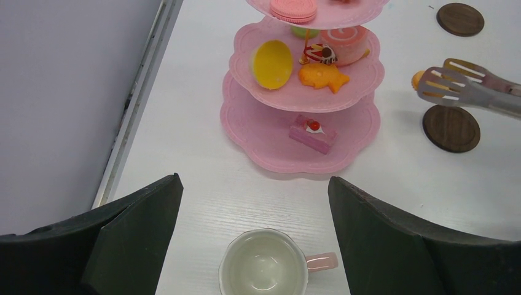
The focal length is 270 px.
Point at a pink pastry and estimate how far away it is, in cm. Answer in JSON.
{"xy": [309, 133], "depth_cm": 39.2}
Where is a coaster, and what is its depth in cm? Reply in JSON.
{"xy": [451, 126], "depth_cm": 43.3}
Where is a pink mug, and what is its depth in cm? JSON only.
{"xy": [266, 267], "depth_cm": 28.6}
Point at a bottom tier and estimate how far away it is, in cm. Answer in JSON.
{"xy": [255, 123], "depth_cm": 43.6}
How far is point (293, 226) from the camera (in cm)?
37.5
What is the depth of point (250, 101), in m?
0.45
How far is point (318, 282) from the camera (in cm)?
34.5
